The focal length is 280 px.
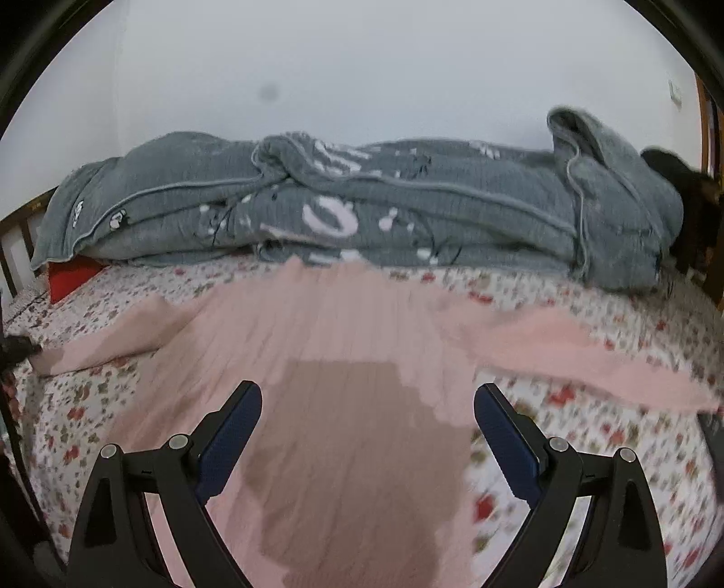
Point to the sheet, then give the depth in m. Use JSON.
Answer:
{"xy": [565, 429], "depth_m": 0.180}

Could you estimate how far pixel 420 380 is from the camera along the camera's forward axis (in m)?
0.256

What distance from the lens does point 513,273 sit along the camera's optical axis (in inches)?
16.86

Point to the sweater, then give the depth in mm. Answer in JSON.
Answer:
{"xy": [325, 362], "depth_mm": 281}

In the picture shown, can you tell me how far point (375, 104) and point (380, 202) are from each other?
1.298 feet

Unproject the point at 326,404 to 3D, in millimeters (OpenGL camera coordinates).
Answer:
(-35, -84, -232)

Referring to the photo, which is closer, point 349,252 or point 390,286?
point 390,286

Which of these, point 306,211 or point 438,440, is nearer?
point 438,440

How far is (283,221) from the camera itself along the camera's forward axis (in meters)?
0.445

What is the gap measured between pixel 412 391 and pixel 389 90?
725mm

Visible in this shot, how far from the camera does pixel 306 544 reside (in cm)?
12.9

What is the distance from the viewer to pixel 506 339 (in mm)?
302

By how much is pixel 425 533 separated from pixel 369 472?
0.061m

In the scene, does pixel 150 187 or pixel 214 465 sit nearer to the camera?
pixel 214 465

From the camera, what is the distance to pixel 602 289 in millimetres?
388

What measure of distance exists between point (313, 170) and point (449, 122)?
41.9 centimetres

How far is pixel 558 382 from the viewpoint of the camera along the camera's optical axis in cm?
23.0

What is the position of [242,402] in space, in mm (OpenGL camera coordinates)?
(-46, -35, -93)

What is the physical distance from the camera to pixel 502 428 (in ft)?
0.269
